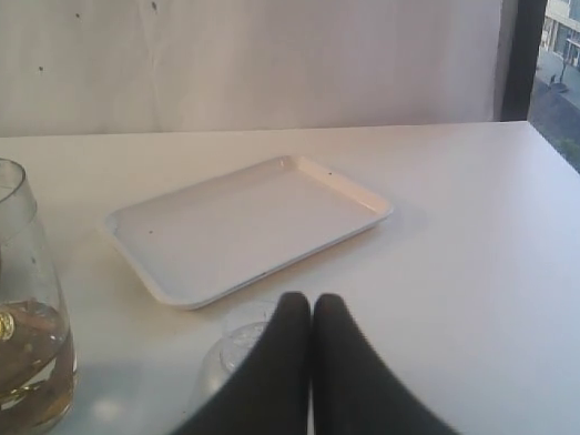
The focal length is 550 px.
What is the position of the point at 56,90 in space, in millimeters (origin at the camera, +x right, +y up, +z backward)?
(-301, 164, -714)

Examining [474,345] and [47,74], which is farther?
[47,74]

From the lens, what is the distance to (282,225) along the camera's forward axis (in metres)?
0.518

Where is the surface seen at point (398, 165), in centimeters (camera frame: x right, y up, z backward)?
(12.5, 5.9, -62.5)

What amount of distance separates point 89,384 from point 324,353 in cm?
31.4

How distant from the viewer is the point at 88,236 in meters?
0.525

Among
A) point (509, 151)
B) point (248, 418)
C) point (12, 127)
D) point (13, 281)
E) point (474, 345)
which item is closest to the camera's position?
point (248, 418)

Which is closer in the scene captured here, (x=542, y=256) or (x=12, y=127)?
(x=542, y=256)

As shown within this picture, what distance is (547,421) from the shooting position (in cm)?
31.6

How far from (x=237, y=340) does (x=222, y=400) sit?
0.257m

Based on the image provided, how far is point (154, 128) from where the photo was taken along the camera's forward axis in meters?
0.740

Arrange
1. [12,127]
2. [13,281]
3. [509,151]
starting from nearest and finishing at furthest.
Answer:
[13,281] → [509,151] → [12,127]

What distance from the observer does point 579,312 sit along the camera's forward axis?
1.291 feet

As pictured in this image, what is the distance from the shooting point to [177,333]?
0.399m

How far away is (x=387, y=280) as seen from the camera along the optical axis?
438mm

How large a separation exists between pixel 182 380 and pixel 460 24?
0.536 m

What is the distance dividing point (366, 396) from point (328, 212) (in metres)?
0.460

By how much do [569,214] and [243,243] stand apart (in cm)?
30.6

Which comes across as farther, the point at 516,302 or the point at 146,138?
the point at 146,138

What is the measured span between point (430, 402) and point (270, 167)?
13.77 inches

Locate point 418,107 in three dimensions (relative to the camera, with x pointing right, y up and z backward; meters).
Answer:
(0.171, 0.147, -0.721)

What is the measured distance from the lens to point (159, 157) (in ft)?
2.243

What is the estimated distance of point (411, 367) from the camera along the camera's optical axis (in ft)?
1.170
